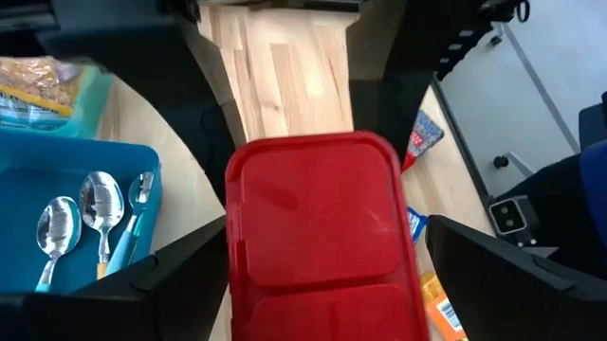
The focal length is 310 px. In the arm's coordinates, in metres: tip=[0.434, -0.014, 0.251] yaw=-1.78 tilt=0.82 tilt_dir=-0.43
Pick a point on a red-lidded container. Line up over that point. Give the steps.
Red-lidded container: at (325, 280)
Where the gripper would land: (334, 226)
Error right in the image ≈ -0.012 m
Error up in the image ≈ -0.021 m
Image right, in the arm's axes = (cos(yaw), sin(yaw)) = (cos(-1.78), sin(-1.78)) = (-0.208, -0.978)
Image up, in the arm's axes = (-sin(yaw), cos(yaw)) = (0.978, -0.208)
Move = error right * image right + error up * image up = -0.012 * (-0.208, -0.978) + (-0.021) * (0.978, -0.208) = (-0.018, 0.016) m
Goal = tip + move = (0.434, -0.014) + (-0.018, 0.016) = (0.416, 0.002) m
Distance to move = sqrt((-0.018)^2 + 0.016^2) = 0.024 m
Lined up before the move (within 0.02 m)? 0.024 >= 0.02, so no
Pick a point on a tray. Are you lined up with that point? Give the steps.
Tray: at (47, 162)
Where the gripper would land: (334, 226)
Error right in the image ≈ -0.241 m
Error up in the image ≈ 0.123 m
Image right, in the arm's axes = (cos(yaw), sin(yaw)) = (cos(-1.78), sin(-1.78)) = (-0.208, -0.978)
Image up, in the arm's axes = (-sin(yaw), cos(yaw)) = (0.978, -0.208)
Move = error right * image right + error up * image up = -0.241 * (-0.208, -0.978) + 0.123 * (0.978, -0.208) = (0.170, 0.210) m
Goal = tip + move = (0.434, -0.014) + (0.170, 0.210) = (0.604, 0.196) m
Distance to move = sqrt(0.170^2 + 0.210^2) = 0.270 m
Lined up (within 0.02 m)? 0.270 >= 0.02, so no
